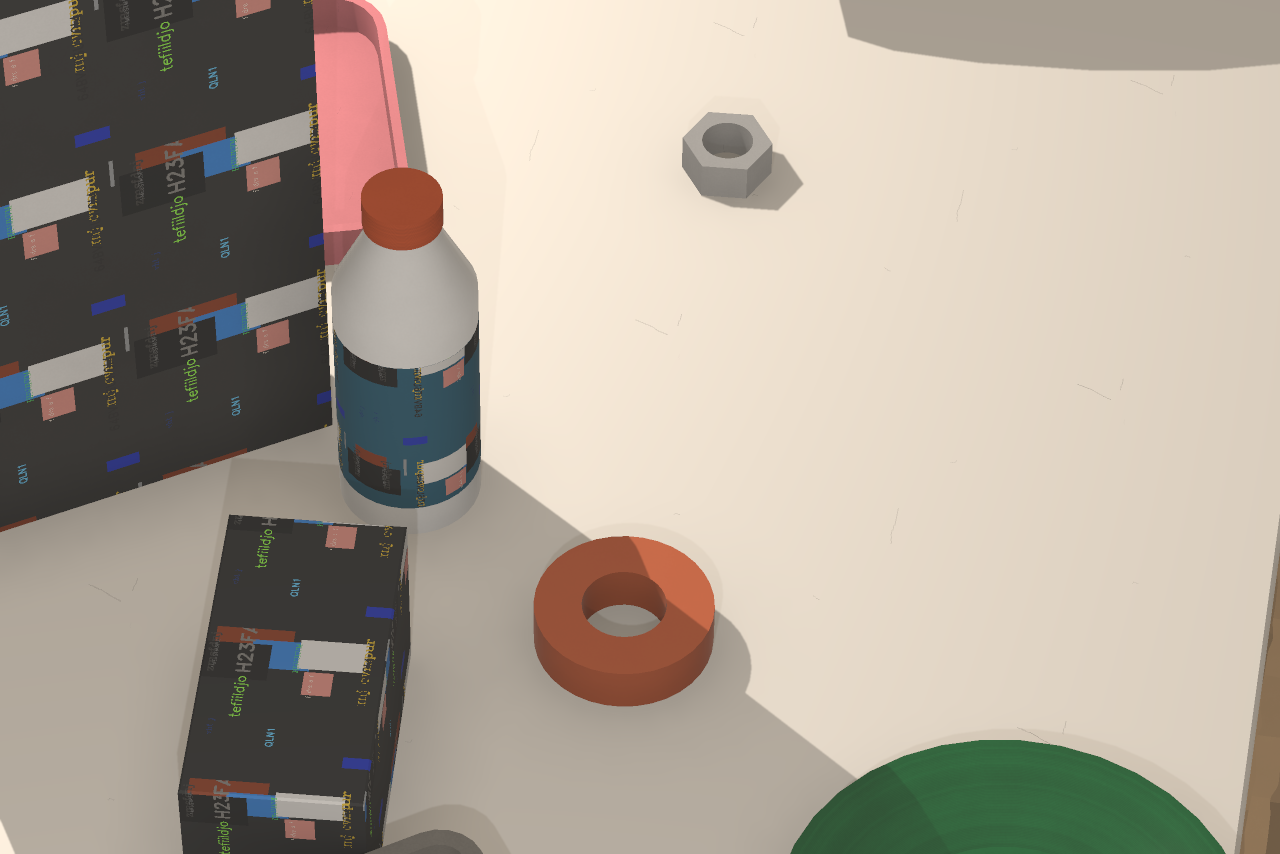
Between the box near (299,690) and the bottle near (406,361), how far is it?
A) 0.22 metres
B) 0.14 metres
B
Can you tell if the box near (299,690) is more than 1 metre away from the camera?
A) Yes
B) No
A
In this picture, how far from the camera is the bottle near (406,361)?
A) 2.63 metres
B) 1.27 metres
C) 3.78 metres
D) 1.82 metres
D
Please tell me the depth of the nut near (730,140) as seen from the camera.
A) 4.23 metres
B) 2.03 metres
B
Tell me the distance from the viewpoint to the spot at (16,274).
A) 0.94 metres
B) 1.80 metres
B
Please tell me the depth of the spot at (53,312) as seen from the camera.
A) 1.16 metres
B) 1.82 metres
B
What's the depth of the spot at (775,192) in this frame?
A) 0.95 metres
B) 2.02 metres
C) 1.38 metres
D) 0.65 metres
B
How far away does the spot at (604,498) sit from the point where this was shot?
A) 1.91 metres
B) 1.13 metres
A
